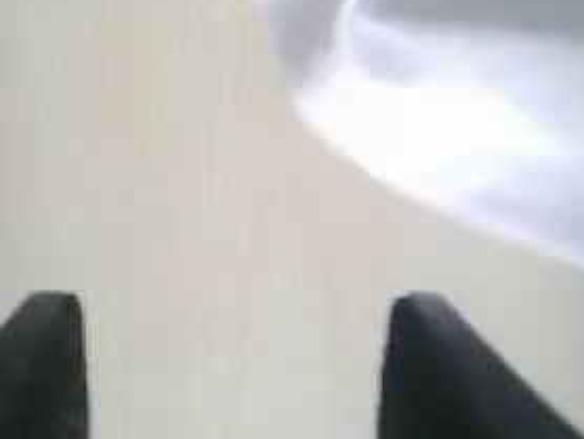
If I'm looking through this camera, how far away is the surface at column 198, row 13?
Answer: 7.6 inches
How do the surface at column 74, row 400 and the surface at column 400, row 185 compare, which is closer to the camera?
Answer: the surface at column 74, row 400
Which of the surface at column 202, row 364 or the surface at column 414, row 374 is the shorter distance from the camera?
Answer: the surface at column 414, row 374
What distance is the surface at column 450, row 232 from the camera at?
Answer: 7.9 inches
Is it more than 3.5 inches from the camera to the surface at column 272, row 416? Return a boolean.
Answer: true
